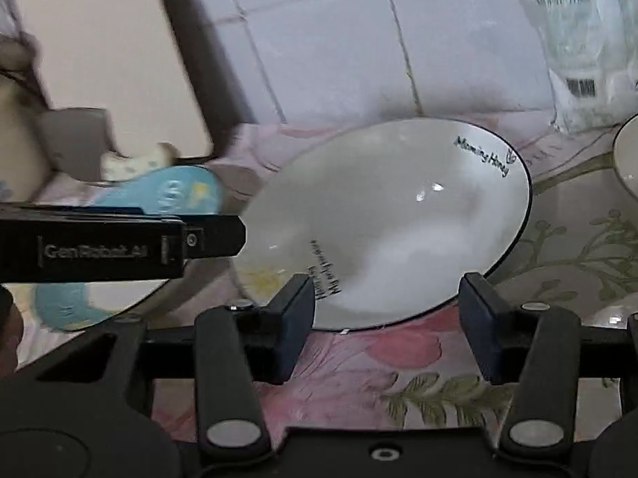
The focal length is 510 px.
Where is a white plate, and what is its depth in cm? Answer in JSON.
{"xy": [390, 210], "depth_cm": 37.4}
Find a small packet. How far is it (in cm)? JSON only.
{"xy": [600, 3], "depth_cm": 33.2}
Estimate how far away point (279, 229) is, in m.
0.36
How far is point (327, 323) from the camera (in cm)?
27.1
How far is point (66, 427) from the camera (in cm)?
5.1
